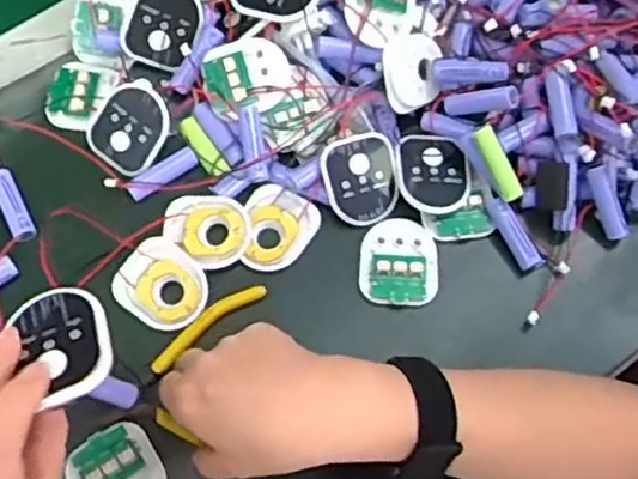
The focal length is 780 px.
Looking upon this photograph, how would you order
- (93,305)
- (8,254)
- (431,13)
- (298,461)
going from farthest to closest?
(431,13) → (8,254) → (298,461) → (93,305)

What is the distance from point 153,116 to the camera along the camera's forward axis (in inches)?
20.15

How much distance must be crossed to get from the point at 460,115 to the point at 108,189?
0.236m

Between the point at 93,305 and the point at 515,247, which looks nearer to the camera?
the point at 93,305

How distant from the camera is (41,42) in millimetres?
556

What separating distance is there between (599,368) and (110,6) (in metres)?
0.401

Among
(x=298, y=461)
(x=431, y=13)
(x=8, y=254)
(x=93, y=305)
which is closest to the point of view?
(x=93, y=305)

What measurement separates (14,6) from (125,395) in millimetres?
314

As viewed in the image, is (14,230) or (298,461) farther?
(14,230)

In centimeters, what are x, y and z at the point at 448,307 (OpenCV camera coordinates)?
(8.2, 4.3, 49.5)

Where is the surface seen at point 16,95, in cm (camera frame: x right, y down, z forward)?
(-20.7, -9.9, 53.5)

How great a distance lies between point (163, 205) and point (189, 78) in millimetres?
87

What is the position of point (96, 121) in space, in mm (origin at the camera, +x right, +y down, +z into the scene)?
(-149, -79, 523)

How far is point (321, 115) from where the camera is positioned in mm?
528

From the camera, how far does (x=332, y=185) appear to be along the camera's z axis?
506mm

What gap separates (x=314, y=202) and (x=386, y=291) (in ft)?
0.248

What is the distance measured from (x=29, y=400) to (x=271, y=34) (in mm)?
311

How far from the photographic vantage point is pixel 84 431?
1.502 feet

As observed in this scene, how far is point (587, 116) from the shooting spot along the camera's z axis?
0.495 metres

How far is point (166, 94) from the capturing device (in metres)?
0.538

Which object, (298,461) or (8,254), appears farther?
(8,254)

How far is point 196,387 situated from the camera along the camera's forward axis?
15.65 inches

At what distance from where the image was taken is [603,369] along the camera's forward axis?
1.595ft
